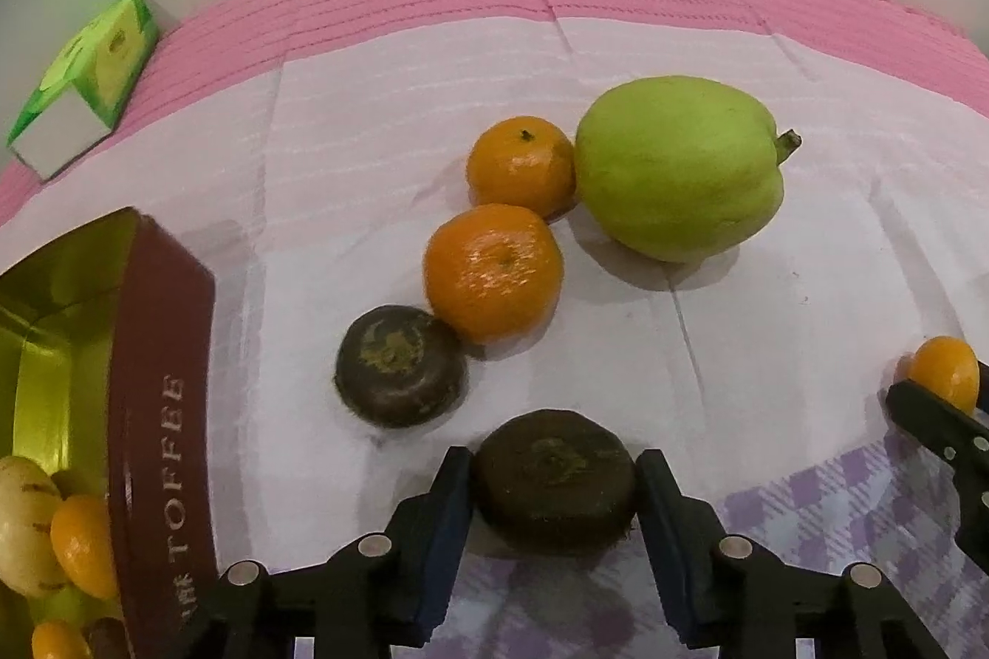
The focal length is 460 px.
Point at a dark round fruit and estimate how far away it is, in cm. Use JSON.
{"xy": [552, 476], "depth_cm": 10.1}
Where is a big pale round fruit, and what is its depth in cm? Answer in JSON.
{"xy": [680, 159], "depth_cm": 10.5}
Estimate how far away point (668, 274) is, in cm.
15.5
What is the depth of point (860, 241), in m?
0.170
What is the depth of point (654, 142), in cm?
10.7
